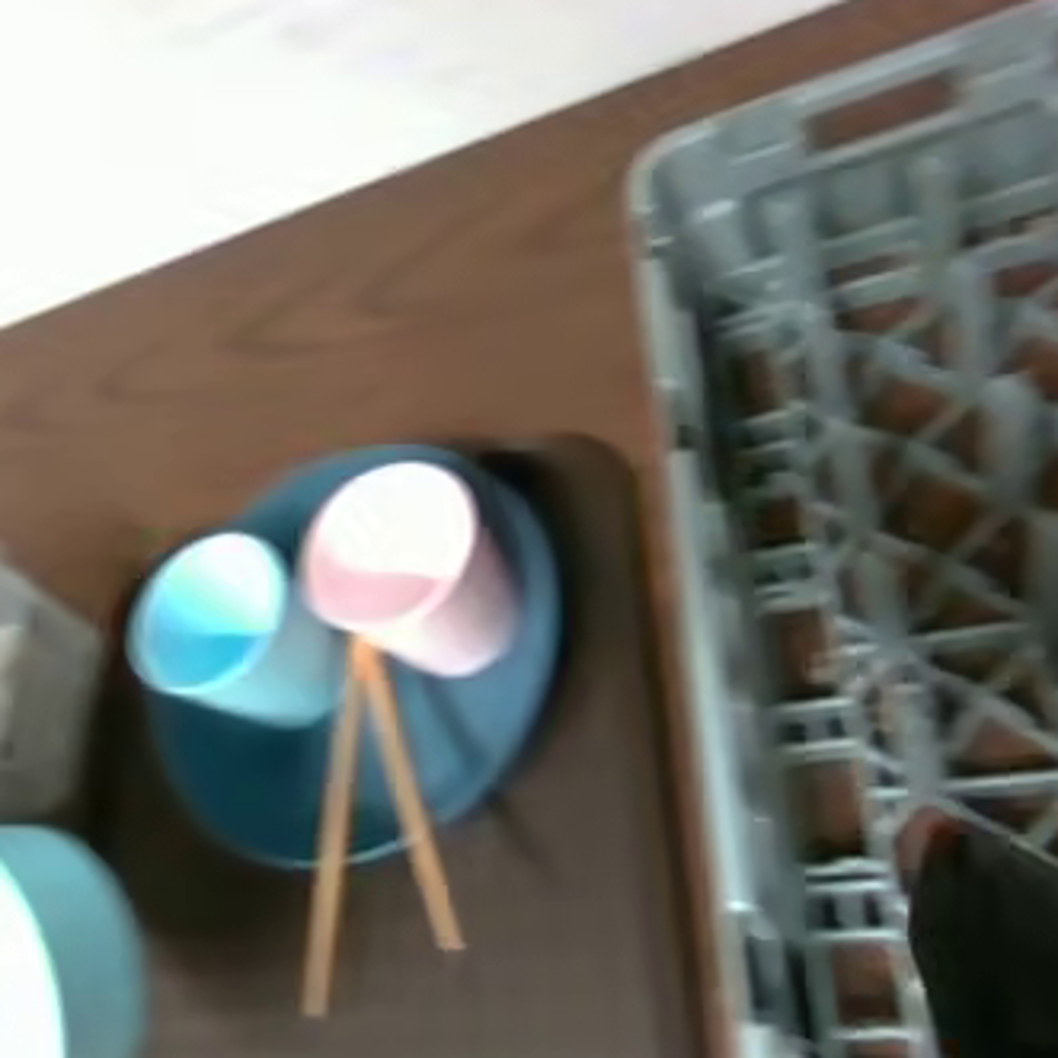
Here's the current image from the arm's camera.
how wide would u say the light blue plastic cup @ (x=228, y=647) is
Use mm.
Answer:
95 mm
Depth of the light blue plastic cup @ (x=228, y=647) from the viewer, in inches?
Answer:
19.0 in
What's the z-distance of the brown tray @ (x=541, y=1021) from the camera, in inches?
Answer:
15.6 in
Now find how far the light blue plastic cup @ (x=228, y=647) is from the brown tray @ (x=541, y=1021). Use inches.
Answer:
8.2 in
